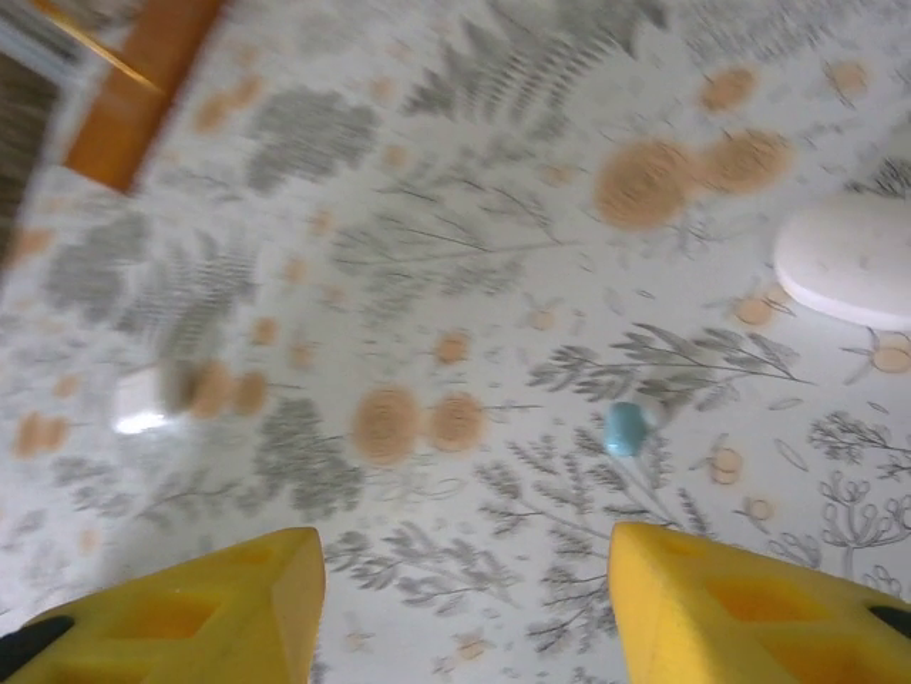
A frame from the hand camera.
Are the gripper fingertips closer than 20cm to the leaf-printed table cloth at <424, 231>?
No.
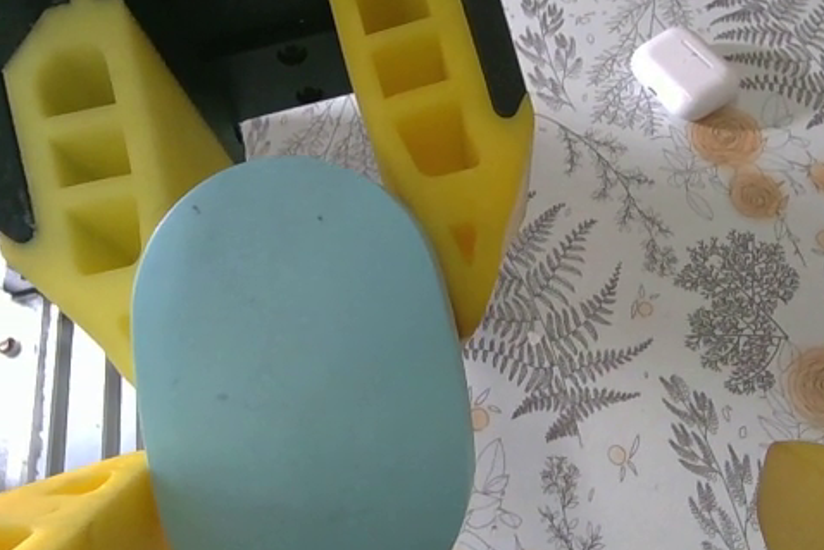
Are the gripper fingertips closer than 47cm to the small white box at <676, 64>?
Yes.
